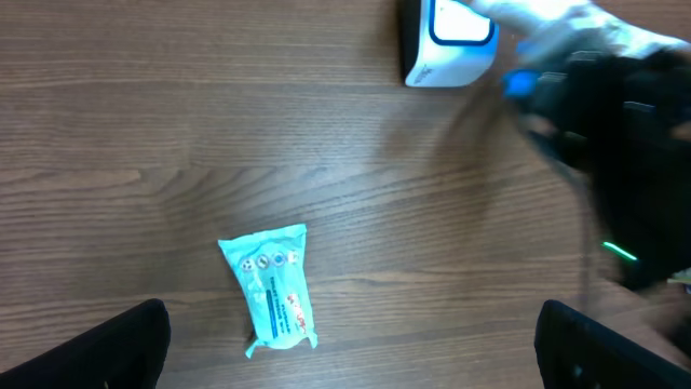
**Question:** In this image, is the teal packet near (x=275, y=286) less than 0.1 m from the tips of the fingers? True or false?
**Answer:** false

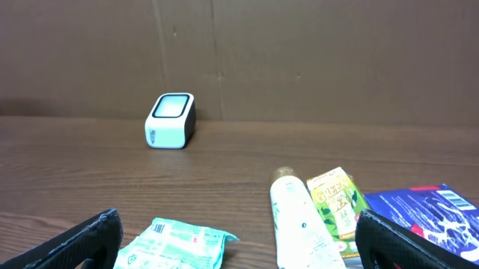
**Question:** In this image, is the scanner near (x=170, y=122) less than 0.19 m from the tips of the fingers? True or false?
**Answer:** false

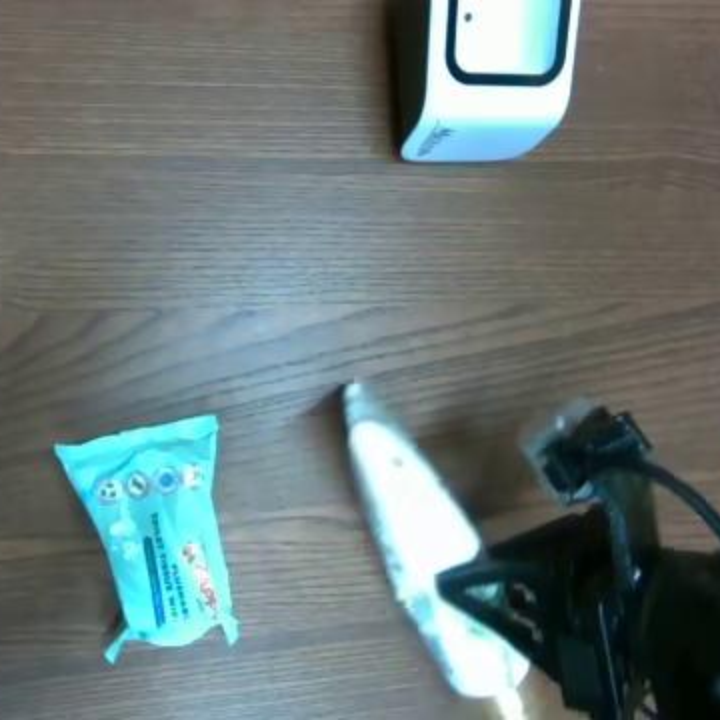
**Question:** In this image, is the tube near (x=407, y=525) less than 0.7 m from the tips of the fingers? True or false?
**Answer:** true

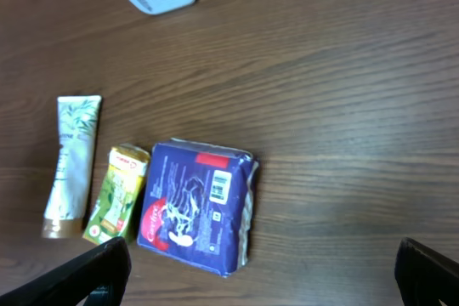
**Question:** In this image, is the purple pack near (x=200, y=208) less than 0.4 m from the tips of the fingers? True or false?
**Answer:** true

